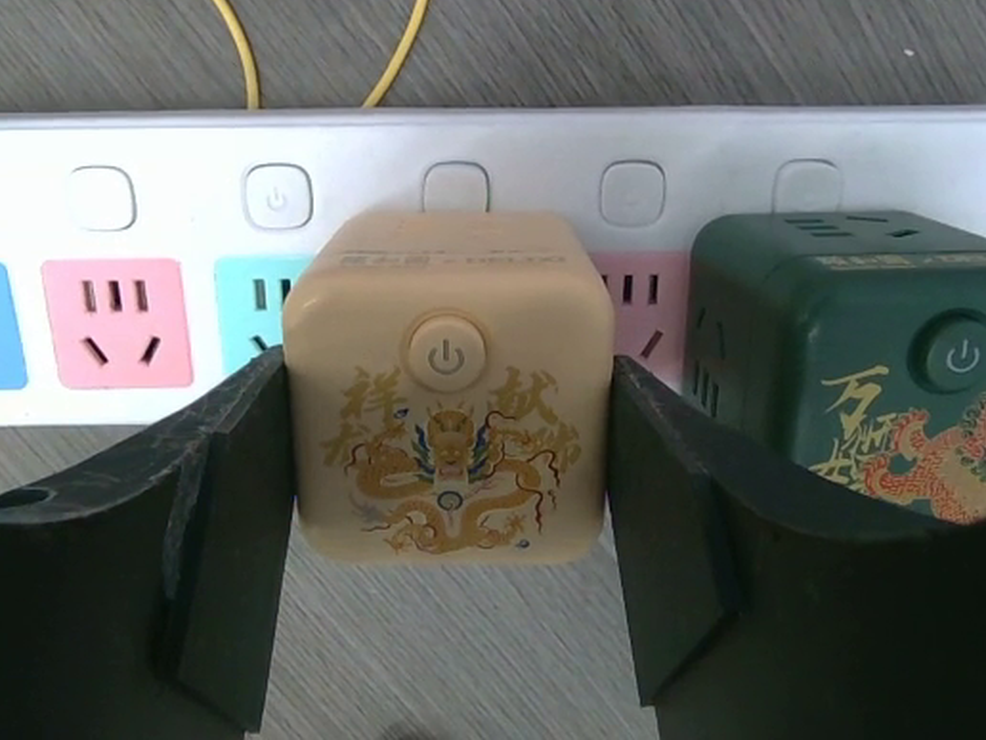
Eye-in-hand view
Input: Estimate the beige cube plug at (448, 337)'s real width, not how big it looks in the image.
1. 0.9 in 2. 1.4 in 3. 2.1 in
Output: 3.
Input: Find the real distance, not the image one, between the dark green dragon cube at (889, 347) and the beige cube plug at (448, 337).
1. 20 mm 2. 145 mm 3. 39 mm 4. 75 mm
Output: 4.
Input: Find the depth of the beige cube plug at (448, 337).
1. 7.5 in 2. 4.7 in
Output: 2.
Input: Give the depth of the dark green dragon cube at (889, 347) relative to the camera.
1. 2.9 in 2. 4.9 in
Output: 2.
